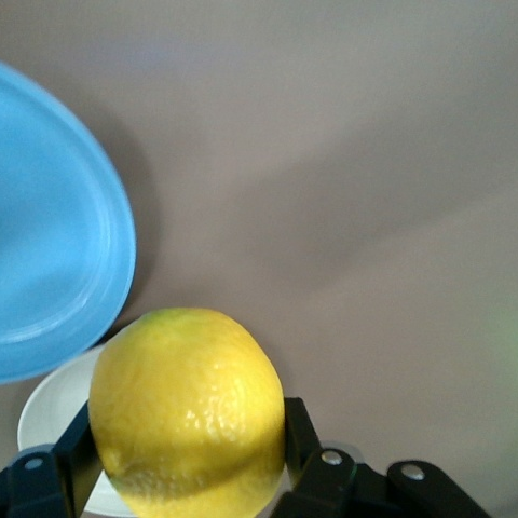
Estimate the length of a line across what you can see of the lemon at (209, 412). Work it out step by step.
Actual span ≈ 6.2 cm
Edge pixels: (90, 412), (283, 412)
Apparent span = 283 - 90 = 193 px
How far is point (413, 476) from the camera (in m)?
0.101
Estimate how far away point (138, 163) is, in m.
0.238
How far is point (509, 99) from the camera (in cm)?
24.4
